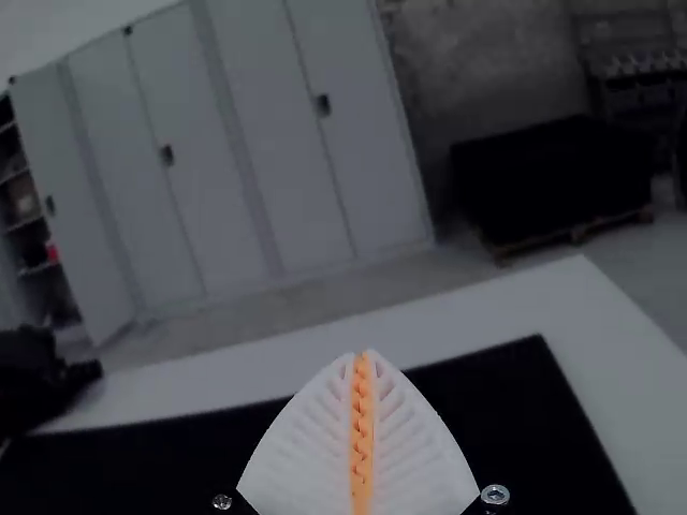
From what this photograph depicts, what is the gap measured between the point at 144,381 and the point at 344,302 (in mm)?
2152

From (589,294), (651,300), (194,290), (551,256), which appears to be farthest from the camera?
(194,290)

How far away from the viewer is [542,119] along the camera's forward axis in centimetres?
371.2

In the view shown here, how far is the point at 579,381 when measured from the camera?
72.8 centimetres

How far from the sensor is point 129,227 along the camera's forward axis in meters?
3.606

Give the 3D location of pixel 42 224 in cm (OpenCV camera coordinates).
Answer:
(-223.3, -31.4, 374.1)

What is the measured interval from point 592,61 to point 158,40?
2816mm

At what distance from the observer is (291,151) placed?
3.388 meters

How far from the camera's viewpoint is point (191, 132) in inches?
133.06

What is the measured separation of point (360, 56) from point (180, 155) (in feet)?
4.023

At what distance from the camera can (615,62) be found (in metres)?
3.341

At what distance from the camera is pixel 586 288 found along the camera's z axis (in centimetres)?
96.8

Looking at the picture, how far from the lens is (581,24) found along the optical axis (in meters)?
3.410

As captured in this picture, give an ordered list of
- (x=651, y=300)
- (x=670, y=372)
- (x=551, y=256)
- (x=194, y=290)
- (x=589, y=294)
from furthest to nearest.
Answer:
1. (x=194, y=290)
2. (x=551, y=256)
3. (x=651, y=300)
4. (x=589, y=294)
5. (x=670, y=372)

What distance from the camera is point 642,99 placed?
3360 mm

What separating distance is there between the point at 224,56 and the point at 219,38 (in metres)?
0.122

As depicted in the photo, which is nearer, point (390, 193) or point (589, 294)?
point (589, 294)

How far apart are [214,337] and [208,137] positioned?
117.7 cm

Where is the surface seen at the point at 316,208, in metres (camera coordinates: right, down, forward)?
(-0.205, -0.349, 3.485)

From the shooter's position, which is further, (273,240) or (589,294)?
(273,240)

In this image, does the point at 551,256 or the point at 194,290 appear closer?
the point at 551,256

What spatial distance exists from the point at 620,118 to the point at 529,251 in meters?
1.240

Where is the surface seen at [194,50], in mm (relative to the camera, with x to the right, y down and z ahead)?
(-928, -1291, 3202)
